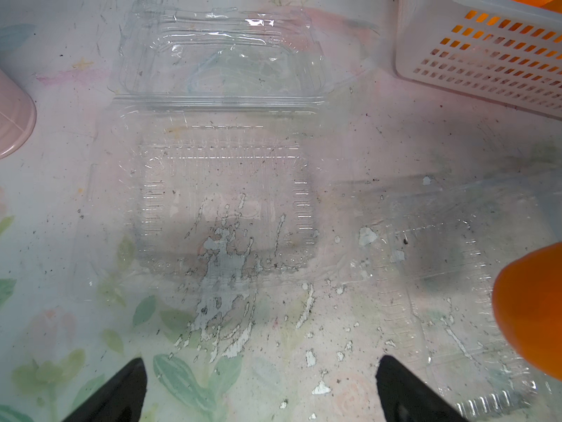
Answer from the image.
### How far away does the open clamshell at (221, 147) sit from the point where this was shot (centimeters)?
I'd say 25.7 cm.

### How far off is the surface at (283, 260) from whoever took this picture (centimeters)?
I'd say 23.0 cm.

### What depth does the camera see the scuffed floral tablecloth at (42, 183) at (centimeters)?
About 21.5 cm from the camera.

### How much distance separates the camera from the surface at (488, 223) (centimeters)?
28.0 cm or so.

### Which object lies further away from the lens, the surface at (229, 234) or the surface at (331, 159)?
Farther: the surface at (331, 159)

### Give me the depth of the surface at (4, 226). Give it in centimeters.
About 19.8 cm from the camera.

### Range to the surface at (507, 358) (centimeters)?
About 23.7 cm.

